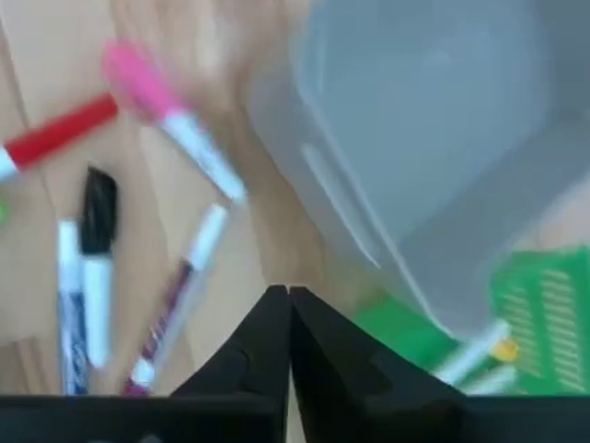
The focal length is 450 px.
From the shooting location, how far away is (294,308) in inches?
3.62

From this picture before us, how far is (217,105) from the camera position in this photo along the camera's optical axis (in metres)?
0.210

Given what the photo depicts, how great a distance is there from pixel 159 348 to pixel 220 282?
44mm

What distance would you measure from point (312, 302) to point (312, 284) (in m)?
0.148

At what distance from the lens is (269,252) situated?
23.0 centimetres

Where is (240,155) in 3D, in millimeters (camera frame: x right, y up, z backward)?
(-27, 32, -217)

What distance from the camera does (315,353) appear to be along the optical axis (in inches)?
3.11

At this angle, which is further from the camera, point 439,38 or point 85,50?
point 439,38

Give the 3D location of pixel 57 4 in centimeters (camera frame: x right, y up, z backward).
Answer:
(-9.9, 9.0, -17.7)

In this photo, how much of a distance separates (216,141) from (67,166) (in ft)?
0.222

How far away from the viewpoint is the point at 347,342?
7.6cm

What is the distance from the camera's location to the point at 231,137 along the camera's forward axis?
214 mm

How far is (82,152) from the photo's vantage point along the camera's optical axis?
0.188m

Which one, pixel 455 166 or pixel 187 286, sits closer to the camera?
pixel 187 286

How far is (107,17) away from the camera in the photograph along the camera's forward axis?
0.186m

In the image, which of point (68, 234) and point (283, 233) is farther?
point (283, 233)

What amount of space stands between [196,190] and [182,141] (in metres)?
0.024

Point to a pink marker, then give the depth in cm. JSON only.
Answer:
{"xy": [169, 103], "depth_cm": 19.9}
